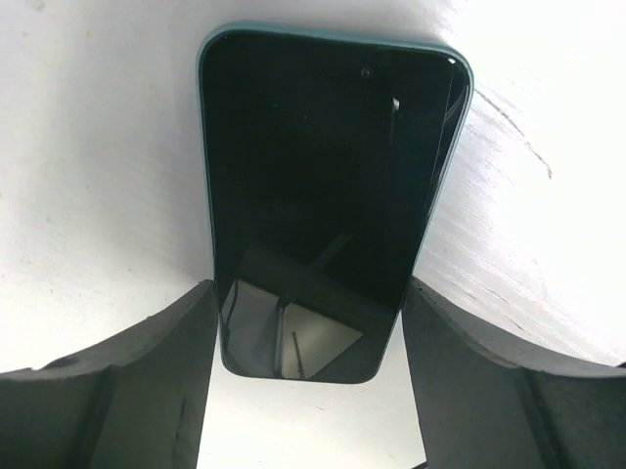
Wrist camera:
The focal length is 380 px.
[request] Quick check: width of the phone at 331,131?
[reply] 70mm
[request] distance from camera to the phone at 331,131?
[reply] 108mm
